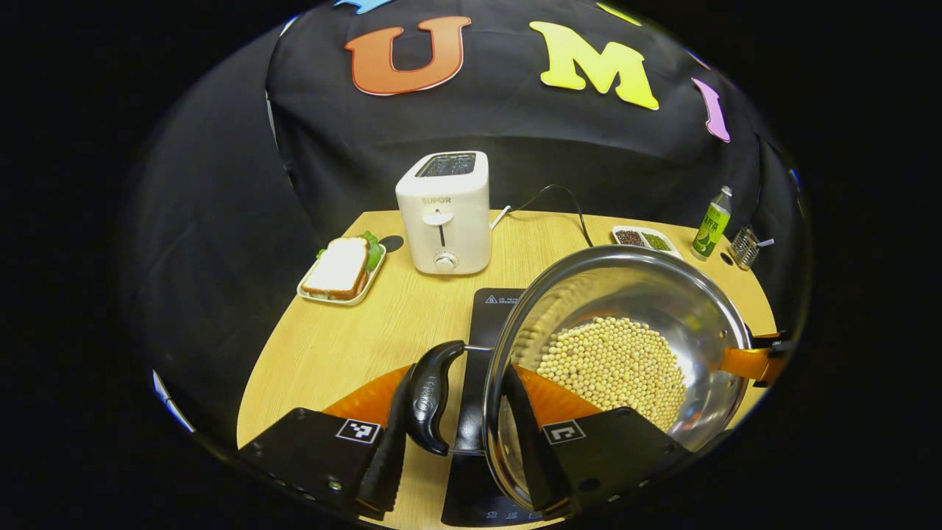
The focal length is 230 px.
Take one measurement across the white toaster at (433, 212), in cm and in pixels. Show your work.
Real size ~ 11.1 cm
Edges: (402, 214), (489, 211)
Apparent size = sqrt((489 - 402)**2 + (214 - 211)**2) = 87 px
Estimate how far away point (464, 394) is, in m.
0.176
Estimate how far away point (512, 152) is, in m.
0.459
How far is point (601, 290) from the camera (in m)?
0.194
